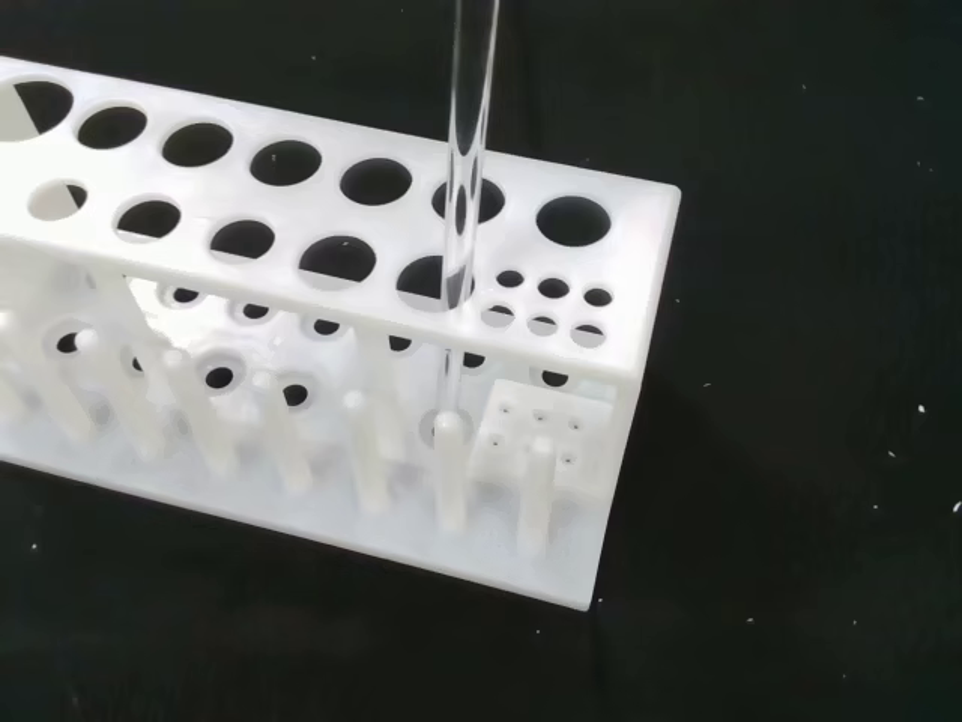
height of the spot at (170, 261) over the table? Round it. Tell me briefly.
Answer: The spot at (170, 261) is 9 cm above the table.
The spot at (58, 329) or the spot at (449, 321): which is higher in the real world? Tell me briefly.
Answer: The one that's higher is the spot at (449, 321).
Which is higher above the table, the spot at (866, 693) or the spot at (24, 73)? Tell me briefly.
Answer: The one that's higher is the spot at (24, 73).
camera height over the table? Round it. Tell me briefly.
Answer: The camera is 28 cm above the table.
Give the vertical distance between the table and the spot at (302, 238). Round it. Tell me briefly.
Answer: Relative to the table, the height of the spot at (302, 238) is 9 cm.
